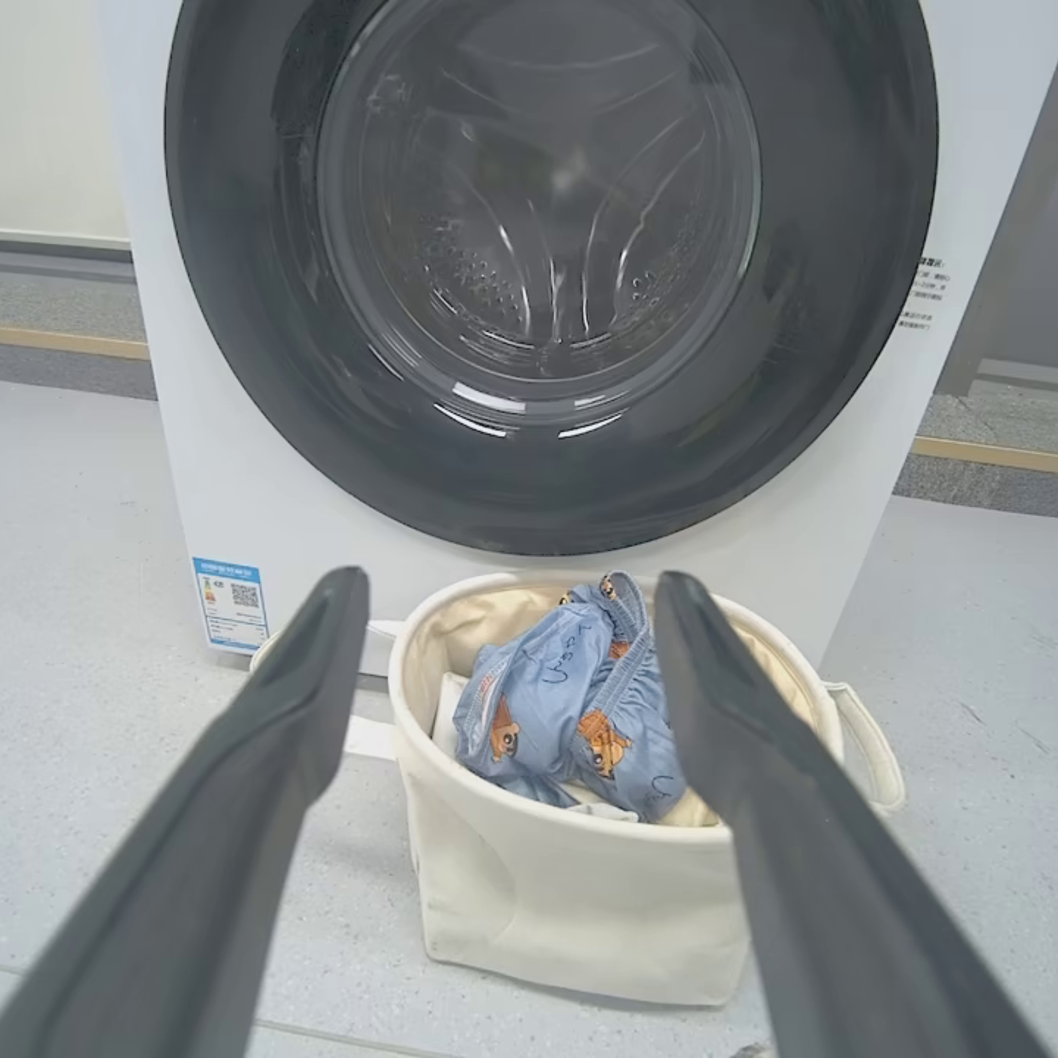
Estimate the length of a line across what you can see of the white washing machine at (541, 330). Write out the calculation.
True span ≈ 60.2 cm
Edges: (147, 330), (957, 330)
Span in pixels = 957 − 147 = 810 px
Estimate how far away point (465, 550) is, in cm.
65.3
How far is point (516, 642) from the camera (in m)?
0.538
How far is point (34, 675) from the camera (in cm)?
76.9
